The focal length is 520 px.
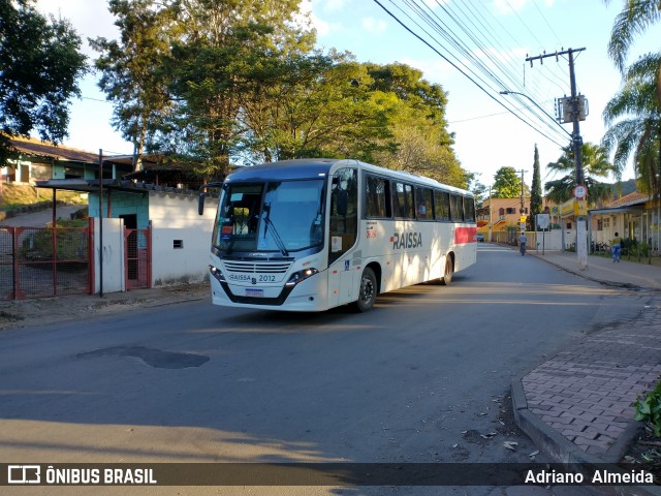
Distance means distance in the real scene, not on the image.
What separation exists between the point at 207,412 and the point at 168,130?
20.0 meters

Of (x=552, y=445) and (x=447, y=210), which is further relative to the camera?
(x=447, y=210)

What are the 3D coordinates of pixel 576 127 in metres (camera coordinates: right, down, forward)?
(11.38, -5.56, 24.06)

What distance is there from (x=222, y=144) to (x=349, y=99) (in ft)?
18.6

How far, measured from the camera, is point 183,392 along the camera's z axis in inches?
232

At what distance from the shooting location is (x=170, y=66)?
81.5 ft

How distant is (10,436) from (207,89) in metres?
17.3

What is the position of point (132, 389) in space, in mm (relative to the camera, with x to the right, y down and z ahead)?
(-2285, 1629, 6020)

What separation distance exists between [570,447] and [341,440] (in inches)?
73.0

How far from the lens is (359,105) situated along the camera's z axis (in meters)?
22.0

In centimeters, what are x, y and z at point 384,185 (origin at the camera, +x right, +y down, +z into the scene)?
(129, -149, 1242)

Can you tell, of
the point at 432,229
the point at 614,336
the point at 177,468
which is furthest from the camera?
the point at 432,229

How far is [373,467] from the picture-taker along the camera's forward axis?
4074 millimetres

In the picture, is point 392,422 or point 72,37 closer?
point 392,422

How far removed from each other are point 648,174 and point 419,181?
16.3 meters

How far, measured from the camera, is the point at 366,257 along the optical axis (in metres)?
11.3

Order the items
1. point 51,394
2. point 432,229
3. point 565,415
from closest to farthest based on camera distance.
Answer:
point 565,415
point 51,394
point 432,229

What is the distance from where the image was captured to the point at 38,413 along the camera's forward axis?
525cm

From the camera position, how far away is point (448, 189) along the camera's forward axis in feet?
57.1

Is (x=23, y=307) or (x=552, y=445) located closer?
(x=552, y=445)

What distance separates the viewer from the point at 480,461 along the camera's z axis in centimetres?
421

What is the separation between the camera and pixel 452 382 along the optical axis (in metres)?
6.28

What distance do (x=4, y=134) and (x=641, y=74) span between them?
75.7 ft
